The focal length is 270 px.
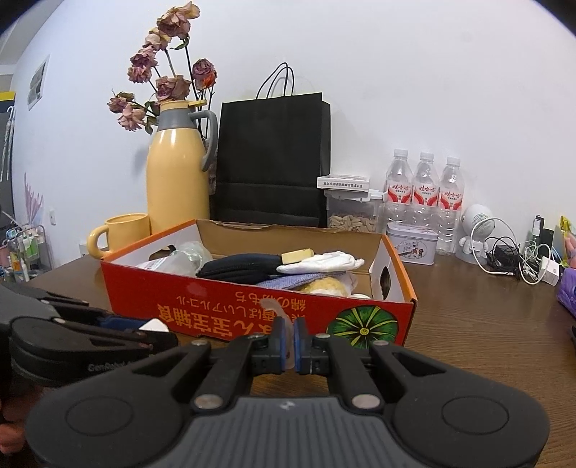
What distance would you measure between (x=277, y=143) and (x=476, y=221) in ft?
1.54

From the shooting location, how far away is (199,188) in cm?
51.1

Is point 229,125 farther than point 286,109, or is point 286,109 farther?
point 229,125

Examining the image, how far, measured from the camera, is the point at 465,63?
41.4 centimetres

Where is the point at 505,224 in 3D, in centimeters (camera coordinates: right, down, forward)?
(53.8, -8.7, 50.2)

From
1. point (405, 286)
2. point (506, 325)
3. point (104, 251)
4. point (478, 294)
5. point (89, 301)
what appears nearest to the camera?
point (405, 286)

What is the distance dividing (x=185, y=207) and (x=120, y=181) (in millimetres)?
608

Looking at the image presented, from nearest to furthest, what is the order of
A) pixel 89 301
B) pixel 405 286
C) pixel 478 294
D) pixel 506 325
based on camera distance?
pixel 405 286, pixel 506 325, pixel 89 301, pixel 478 294

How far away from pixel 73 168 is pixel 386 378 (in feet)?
4.87

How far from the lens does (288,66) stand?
0.56m

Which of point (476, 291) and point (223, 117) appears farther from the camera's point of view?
point (223, 117)

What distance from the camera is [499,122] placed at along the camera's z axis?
43.7cm

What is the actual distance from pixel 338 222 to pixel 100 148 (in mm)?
1025

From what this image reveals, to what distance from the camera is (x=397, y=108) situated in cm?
52.1

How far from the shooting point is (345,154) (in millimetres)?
600

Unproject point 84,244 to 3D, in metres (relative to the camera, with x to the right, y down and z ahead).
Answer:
(-1.031, -0.078, 1.063)

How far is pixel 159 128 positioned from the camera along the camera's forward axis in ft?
1.52

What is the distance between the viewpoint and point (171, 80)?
452 millimetres

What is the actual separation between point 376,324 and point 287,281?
3.38 inches

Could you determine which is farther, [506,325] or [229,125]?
[229,125]

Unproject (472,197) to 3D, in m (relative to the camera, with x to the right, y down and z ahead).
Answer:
(0.442, -0.149, 0.524)

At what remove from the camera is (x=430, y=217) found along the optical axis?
533 millimetres

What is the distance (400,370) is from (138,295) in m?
0.27
